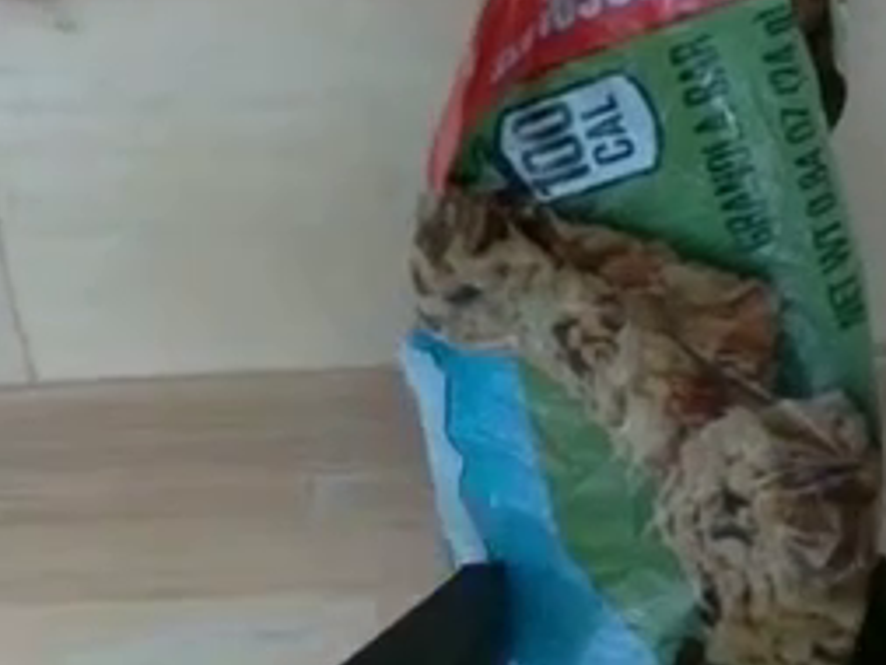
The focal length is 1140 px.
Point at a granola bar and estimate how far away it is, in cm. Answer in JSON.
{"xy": [653, 505], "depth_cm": 8.9}
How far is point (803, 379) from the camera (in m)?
0.086
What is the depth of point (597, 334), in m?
0.087
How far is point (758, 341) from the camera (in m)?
0.086
